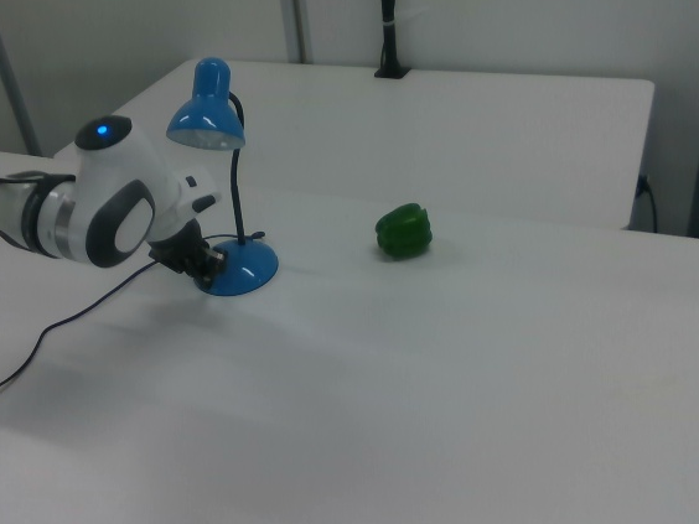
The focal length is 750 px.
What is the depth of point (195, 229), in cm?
104.3
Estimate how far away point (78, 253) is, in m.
0.873
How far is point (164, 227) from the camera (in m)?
0.983
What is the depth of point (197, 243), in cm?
105.2
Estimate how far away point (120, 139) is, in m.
0.874
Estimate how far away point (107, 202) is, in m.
0.868
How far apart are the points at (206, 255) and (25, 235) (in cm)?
25.9
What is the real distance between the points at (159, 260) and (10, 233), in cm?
26.2
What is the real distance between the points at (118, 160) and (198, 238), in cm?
21.1
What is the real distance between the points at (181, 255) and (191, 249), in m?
0.016
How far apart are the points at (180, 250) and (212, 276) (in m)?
0.093
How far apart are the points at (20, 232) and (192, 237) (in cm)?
23.2
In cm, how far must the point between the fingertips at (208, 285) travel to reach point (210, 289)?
1.3
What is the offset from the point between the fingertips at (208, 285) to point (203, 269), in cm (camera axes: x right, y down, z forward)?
-0.2, -2.8, -4.4
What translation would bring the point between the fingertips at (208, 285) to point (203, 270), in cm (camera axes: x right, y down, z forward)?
-0.2, -2.6, -4.6
